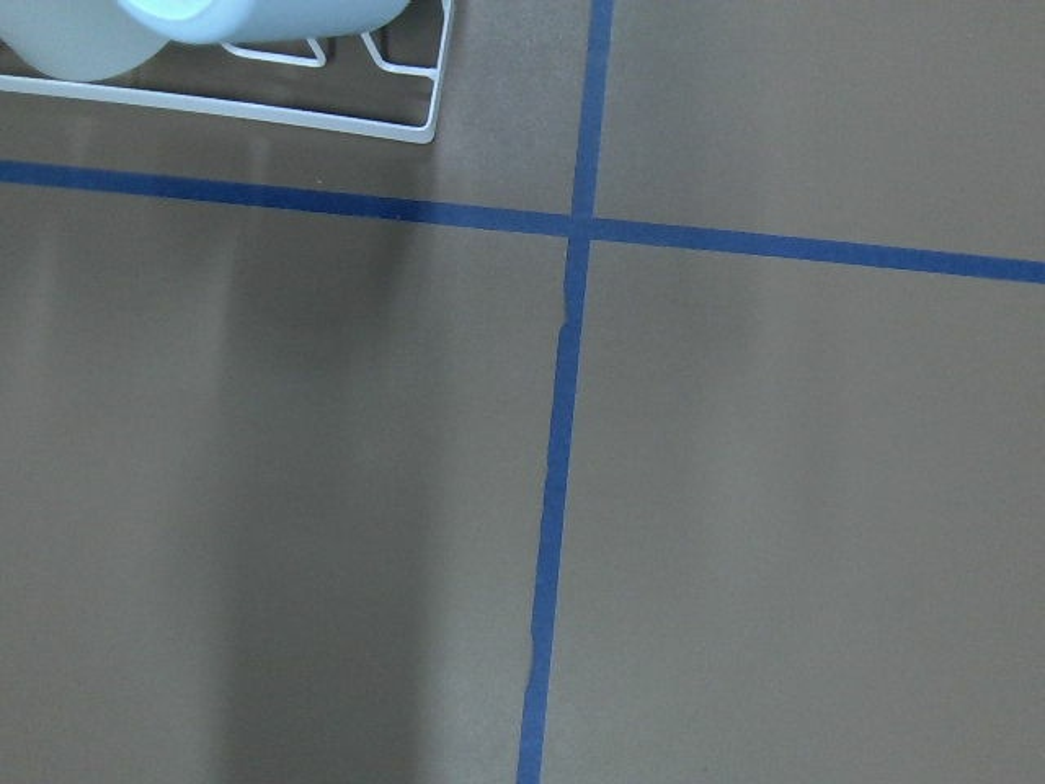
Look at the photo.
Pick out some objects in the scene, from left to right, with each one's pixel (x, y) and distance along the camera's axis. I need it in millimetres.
1. white cup: [64, 40], 236 mm
2. white wire dish rack: [423, 133], 331 mm

